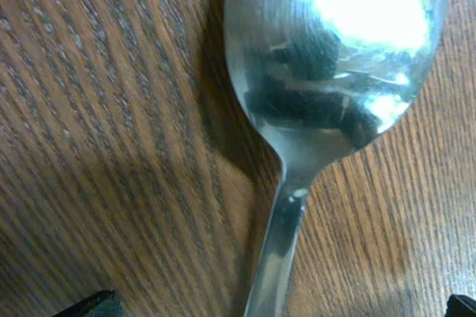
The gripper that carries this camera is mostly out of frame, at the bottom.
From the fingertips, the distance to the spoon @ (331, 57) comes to 6.8 centimetres.
